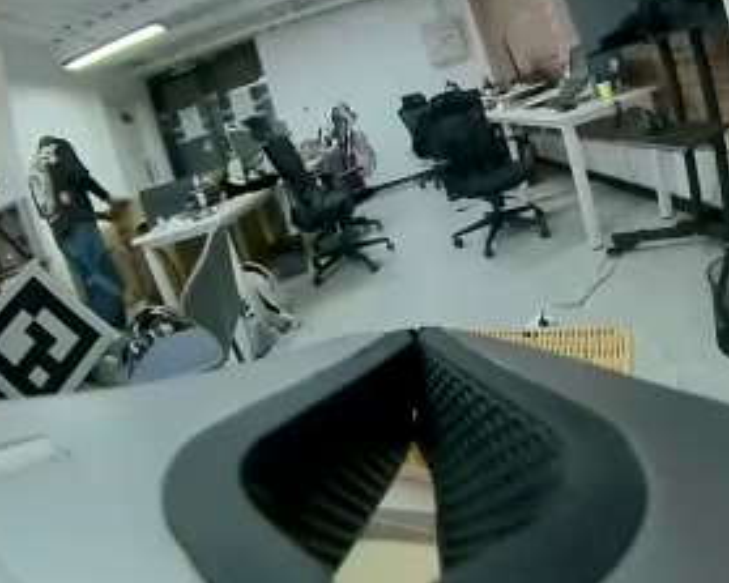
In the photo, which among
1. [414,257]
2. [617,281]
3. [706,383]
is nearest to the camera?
[706,383]

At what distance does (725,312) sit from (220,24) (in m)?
4.976

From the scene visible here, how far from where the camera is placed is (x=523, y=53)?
296.8cm

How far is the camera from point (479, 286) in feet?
6.665

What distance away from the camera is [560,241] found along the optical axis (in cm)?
207.6

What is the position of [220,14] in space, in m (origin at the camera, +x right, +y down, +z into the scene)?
(-1.649, -2.781, 3.404)

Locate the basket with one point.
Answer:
[550,343]

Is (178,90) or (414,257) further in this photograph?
(178,90)

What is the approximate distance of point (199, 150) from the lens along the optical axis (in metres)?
4.452

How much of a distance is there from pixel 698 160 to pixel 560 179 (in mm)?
1537

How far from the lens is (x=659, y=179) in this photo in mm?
1666

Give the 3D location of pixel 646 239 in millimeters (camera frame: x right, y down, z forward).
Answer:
(1307, -159, 1593)

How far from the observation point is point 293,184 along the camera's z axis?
2513mm

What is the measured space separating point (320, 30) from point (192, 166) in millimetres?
2268

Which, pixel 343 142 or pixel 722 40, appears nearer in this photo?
pixel 722 40

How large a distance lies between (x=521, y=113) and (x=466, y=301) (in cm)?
126.5

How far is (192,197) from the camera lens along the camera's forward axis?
7.802ft

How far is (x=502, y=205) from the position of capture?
2.320 metres
